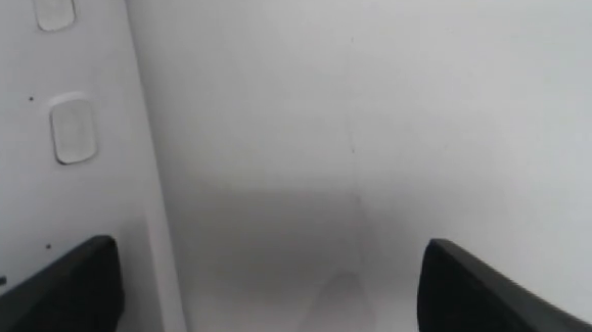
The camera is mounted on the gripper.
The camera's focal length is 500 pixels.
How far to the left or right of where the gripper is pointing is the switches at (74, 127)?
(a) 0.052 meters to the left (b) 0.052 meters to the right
a
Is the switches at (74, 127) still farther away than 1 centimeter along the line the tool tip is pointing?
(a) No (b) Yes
b
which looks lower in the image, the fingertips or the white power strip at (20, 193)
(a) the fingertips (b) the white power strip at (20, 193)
a
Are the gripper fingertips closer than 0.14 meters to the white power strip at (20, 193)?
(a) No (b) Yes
b
